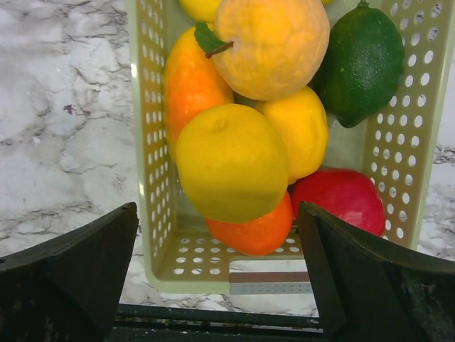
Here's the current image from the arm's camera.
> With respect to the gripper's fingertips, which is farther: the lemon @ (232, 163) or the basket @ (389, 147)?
The basket
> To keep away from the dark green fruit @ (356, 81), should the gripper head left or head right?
Left
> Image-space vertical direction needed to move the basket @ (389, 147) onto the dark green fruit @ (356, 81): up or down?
Up
